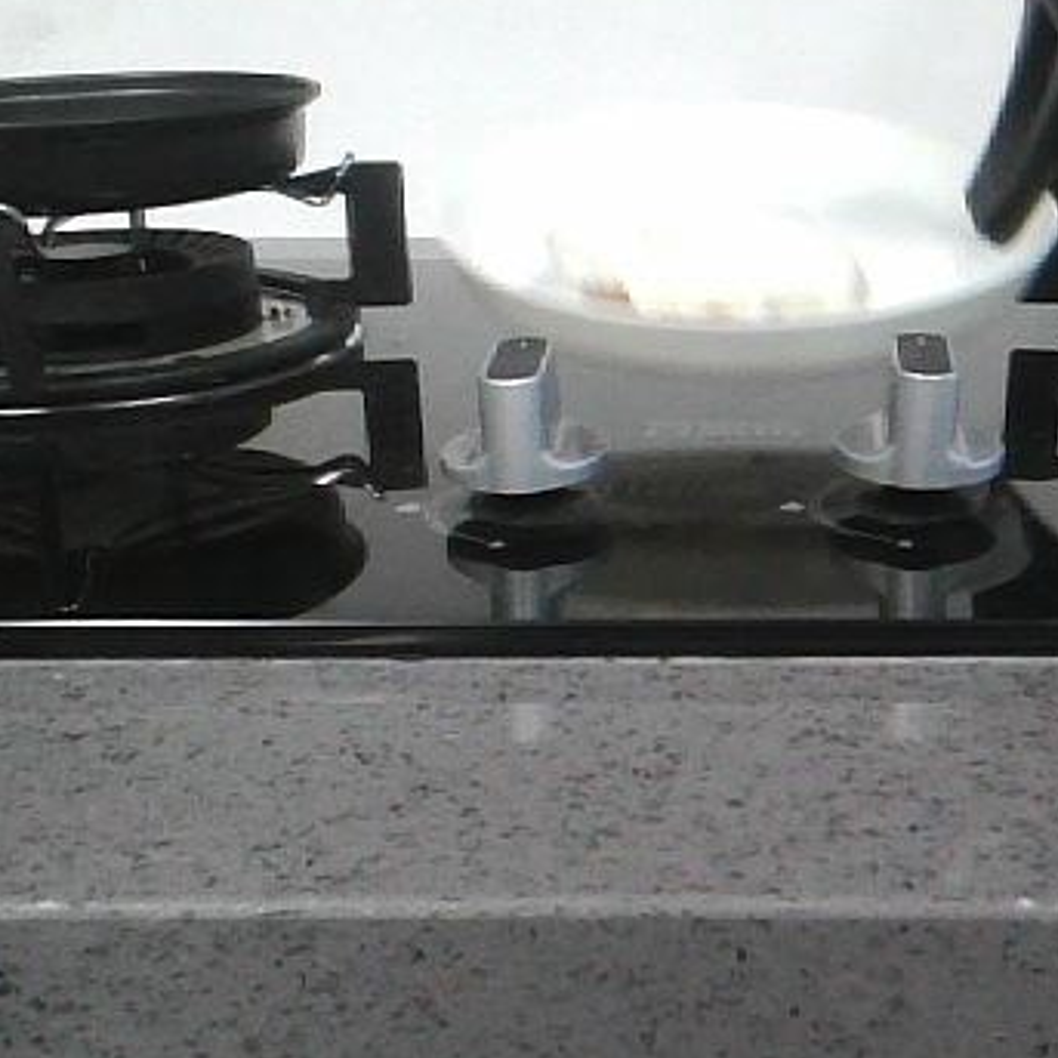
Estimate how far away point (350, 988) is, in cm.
23.8
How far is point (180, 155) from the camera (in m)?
0.450
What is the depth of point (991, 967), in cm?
23.4
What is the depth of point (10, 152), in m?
0.429
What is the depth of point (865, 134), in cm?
51.8
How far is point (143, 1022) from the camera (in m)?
0.241
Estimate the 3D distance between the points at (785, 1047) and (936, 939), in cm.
3.1
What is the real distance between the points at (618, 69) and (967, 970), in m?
0.628
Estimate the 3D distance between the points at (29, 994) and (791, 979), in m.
0.120
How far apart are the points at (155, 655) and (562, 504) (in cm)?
10.2
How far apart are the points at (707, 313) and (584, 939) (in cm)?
19.6
